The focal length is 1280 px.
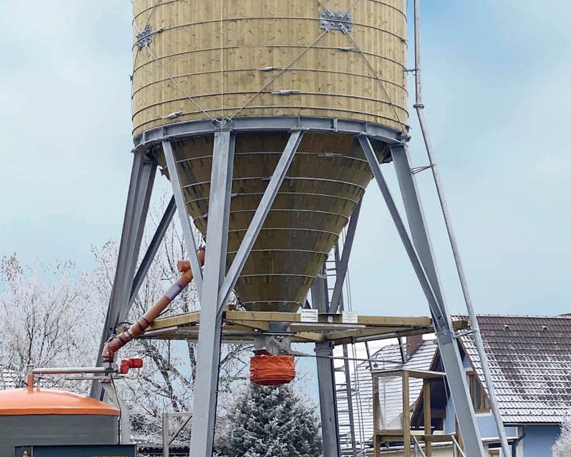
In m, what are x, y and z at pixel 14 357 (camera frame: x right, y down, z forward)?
(-8.52, 4.05, 40.26)

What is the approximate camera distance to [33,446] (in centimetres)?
2048

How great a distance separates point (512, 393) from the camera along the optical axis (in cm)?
3905

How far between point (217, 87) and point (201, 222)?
2671 mm

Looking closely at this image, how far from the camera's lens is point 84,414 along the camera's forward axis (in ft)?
72.0

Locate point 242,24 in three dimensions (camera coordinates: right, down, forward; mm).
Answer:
(-683, -3251, 20532)

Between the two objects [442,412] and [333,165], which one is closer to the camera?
[333,165]

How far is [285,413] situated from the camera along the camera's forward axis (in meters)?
35.8

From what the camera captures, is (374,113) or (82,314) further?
(82,314)

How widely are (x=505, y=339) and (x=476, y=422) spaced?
2203 cm

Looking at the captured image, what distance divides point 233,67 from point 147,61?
1.94m

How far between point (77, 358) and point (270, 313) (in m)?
20.4

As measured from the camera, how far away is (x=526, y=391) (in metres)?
39.3

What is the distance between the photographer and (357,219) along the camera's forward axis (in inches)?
928

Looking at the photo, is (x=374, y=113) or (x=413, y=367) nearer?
(x=374, y=113)

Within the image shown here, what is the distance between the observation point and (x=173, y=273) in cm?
3985

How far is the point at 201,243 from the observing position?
31.5 m

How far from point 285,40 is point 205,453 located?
6.61m

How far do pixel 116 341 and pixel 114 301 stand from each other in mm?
797

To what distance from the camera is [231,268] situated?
1965 centimetres

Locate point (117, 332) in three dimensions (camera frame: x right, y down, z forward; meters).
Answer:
(-2.99, 1.84, 22.75)
